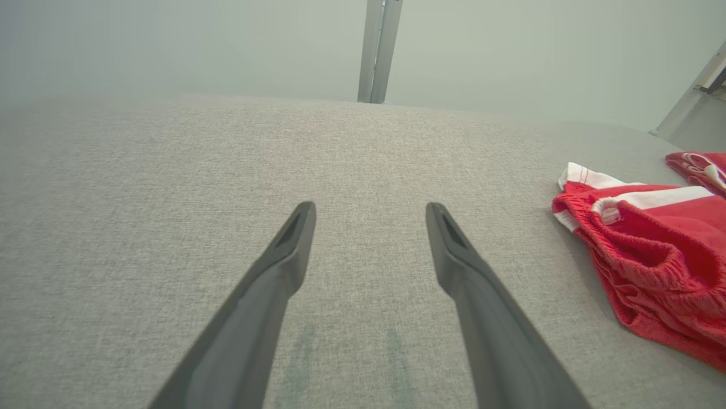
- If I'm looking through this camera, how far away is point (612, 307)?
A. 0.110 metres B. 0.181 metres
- B.
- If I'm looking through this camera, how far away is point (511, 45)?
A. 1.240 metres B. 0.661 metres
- B.
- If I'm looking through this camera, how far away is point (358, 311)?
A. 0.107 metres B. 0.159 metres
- B.
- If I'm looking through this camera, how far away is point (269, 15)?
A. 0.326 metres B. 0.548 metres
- B.
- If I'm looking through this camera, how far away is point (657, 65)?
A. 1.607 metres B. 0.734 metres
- B.
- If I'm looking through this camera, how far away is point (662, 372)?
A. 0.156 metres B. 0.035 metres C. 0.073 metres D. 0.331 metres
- A.
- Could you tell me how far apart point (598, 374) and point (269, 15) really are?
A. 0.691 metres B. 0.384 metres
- A.
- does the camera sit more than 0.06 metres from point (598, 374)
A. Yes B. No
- A.
